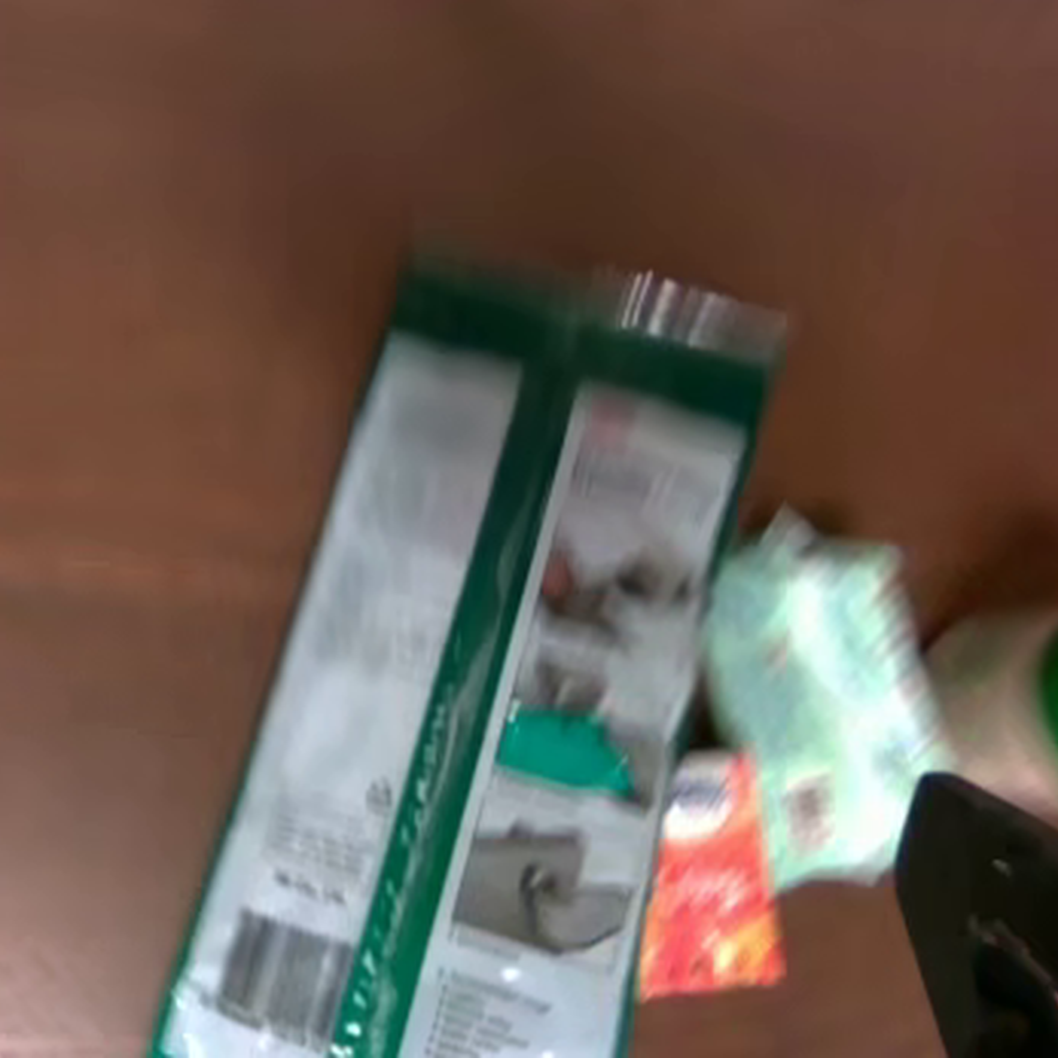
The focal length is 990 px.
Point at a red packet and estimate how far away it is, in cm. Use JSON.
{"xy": [711, 946], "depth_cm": 32.9}
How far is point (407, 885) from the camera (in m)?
0.30
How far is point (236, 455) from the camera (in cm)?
36.5
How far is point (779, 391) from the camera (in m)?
0.41
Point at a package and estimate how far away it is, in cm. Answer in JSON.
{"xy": [434, 864], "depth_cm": 30.6}
